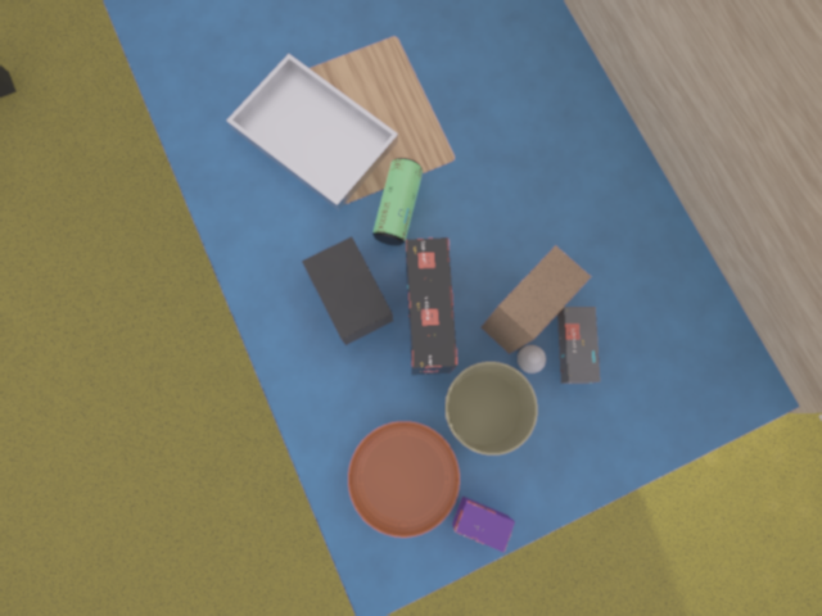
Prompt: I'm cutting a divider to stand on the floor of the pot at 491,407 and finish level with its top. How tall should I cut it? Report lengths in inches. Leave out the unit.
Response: 3.2

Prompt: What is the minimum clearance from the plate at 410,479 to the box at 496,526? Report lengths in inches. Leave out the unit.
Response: 0.4

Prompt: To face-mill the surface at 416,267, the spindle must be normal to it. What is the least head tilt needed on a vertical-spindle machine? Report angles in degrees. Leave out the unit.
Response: 0

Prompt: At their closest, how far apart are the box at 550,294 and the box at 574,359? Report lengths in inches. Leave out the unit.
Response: 0.4

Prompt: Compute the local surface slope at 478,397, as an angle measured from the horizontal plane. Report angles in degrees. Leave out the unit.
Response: 0

